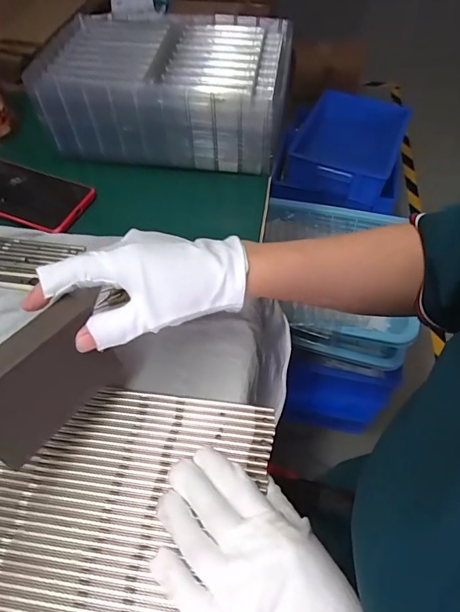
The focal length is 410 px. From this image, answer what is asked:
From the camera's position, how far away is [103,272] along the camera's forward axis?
0.27 m

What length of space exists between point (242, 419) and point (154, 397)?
0.244 feet

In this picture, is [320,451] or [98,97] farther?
[320,451]

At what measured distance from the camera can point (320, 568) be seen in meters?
0.25

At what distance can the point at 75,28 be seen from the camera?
504mm

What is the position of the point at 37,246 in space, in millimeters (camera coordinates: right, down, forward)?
(-200, -62, 428)

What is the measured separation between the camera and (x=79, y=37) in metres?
0.49

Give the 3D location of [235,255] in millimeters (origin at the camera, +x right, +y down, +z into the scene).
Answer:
(4, -36, 294)

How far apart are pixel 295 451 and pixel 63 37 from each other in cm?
100.3

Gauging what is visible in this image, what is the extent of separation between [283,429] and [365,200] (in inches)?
29.03

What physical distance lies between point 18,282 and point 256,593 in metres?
0.34

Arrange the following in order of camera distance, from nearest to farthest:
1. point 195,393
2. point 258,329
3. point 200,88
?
point 195,393 → point 258,329 → point 200,88

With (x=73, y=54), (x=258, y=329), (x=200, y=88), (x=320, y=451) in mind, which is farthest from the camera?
(x=320, y=451)

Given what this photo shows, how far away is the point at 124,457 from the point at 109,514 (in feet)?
0.13

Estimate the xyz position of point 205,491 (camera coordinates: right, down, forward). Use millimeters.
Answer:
(-16, 127, 282)

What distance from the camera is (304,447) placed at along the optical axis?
3.591ft

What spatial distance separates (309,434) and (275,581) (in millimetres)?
883

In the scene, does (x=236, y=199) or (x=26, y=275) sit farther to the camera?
(x=236, y=199)

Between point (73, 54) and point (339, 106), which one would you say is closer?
point (73, 54)

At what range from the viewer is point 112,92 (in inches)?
16.90

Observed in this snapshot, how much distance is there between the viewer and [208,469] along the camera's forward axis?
294 millimetres

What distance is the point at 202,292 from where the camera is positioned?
11.17 inches

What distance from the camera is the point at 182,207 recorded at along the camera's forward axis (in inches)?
21.91
